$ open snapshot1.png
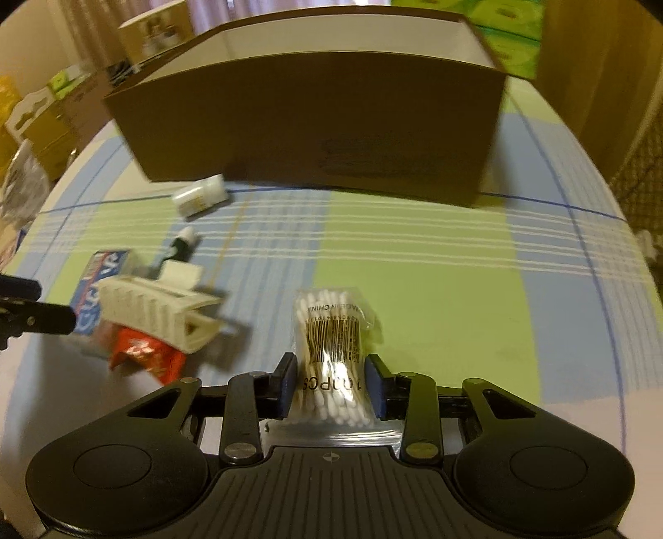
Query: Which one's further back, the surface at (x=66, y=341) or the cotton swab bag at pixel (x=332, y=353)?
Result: the surface at (x=66, y=341)
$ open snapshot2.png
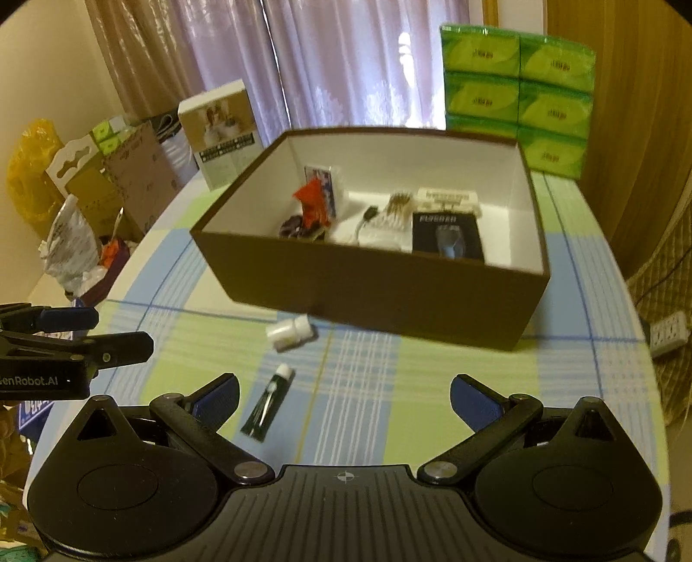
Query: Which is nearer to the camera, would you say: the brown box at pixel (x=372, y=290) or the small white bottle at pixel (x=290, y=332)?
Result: the brown box
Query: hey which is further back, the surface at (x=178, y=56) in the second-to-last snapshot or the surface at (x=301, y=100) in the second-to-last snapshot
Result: the surface at (x=178, y=56) in the second-to-last snapshot
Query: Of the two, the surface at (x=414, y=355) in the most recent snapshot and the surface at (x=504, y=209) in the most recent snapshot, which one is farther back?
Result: the surface at (x=504, y=209) in the most recent snapshot
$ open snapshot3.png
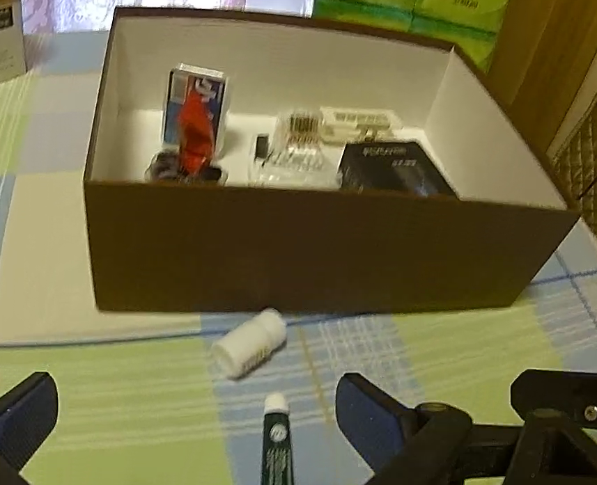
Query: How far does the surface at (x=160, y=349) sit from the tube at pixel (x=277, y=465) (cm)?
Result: roughly 11 centimeters
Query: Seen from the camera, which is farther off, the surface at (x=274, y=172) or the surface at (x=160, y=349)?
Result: the surface at (x=274, y=172)
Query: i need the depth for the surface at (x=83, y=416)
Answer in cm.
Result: roughly 29 centimeters
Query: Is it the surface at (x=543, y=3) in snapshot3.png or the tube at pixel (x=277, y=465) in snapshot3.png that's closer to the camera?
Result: the tube at pixel (x=277, y=465) in snapshot3.png
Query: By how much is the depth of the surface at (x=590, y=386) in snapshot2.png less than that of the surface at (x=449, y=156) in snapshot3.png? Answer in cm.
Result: 28 centimeters
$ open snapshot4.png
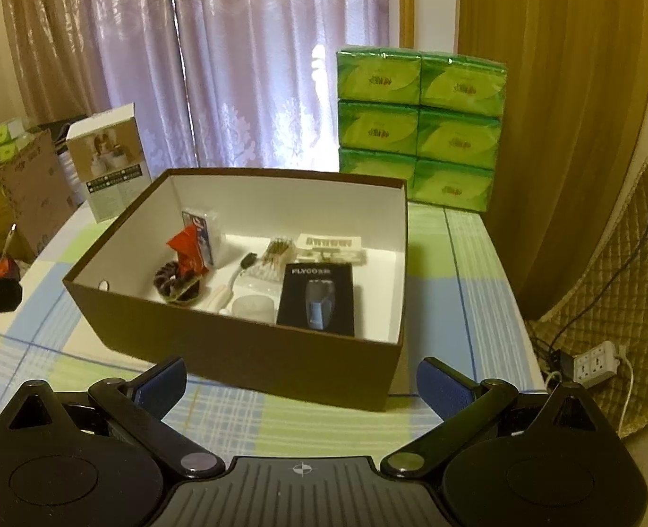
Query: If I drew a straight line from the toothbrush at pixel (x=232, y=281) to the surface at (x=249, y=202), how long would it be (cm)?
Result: roughly 12 centimeters
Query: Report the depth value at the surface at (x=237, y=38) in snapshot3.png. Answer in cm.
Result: roughly 46 centimeters
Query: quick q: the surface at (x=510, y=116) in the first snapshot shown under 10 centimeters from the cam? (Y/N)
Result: N
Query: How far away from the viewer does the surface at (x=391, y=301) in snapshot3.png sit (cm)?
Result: roughly 39 centimeters
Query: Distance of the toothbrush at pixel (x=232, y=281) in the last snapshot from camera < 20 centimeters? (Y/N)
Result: N
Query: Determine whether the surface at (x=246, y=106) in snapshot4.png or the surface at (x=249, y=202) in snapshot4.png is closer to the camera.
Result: the surface at (x=249, y=202) in snapshot4.png
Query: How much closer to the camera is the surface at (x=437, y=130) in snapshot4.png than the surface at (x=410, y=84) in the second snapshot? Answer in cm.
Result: 65 centimeters
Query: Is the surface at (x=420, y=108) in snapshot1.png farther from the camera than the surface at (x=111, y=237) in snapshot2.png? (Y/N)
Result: N
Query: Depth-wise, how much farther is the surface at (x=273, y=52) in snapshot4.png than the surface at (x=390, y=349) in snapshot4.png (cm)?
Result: roughly 99 centimeters
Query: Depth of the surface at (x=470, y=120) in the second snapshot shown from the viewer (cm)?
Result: roughly 47 centimeters
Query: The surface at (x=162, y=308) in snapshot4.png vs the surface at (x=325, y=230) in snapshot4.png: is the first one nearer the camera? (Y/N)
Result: Y
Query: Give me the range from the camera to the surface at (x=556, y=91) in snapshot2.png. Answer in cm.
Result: roughly 35 centimeters
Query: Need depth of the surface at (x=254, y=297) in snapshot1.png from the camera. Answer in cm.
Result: roughly 21 centimeters
